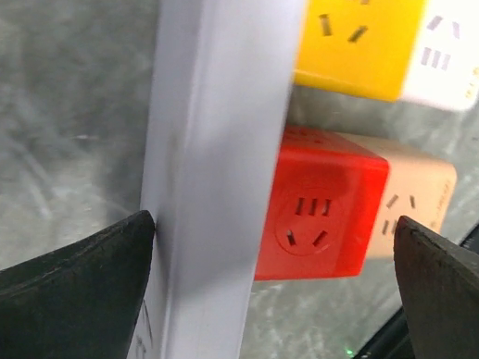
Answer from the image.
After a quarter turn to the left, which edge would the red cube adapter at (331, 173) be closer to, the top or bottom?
top
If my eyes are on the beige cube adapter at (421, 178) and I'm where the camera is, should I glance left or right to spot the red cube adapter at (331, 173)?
left
